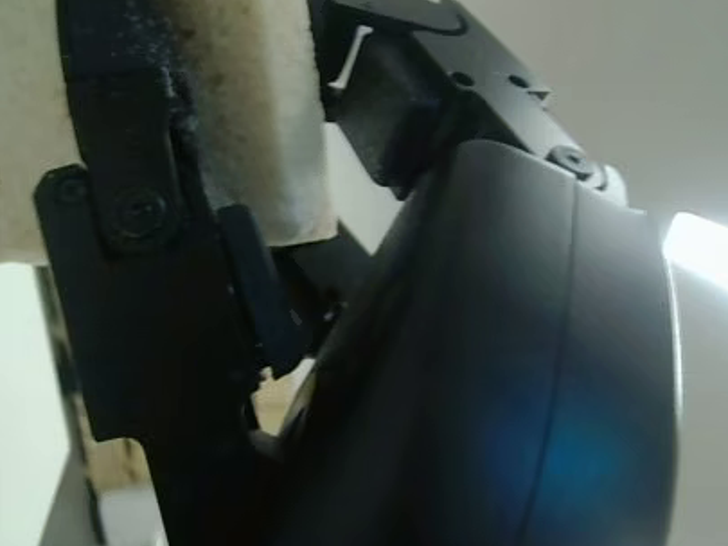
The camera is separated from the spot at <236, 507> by 7 cm.
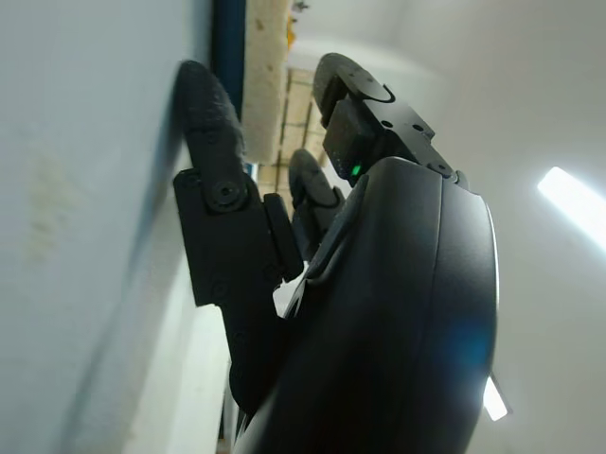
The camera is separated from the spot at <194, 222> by 7 cm.
